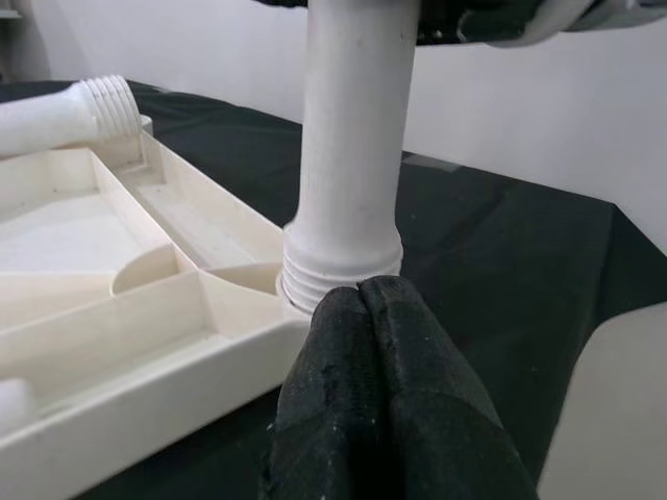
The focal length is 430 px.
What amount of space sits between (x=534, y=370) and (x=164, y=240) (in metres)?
0.204

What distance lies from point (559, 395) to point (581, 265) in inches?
5.27

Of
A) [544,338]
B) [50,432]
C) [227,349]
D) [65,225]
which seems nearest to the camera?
[50,432]

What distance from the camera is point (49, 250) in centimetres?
27.5

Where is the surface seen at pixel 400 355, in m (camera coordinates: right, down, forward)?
(0.010, 0.017, 0.067)

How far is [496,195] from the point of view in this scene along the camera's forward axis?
393 millimetres

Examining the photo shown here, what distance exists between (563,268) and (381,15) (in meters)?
0.234

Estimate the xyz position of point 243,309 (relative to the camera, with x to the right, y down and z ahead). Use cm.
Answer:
(-4.3, 2.7, 19.4)

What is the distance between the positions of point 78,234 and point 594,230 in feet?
1.278

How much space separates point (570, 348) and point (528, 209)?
169mm

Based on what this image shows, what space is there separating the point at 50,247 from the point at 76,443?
197 mm

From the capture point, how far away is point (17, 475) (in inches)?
4.61

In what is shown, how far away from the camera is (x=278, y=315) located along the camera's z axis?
0.186m

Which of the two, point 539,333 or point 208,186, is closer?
point 539,333

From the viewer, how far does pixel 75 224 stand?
0.993ft

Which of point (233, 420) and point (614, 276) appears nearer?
point (233, 420)

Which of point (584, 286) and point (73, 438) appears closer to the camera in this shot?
point (73, 438)

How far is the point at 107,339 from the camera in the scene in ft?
0.589

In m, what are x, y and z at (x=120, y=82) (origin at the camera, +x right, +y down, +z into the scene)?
(-0.180, -0.138, 0.351)

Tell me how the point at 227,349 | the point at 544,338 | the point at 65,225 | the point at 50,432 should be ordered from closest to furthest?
the point at 50,432 → the point at 227,349 → the point at 544,338 → the point at 65,225

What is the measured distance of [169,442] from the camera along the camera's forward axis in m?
0.154

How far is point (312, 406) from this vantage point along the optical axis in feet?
0.200

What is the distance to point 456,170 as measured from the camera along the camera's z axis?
0.441m
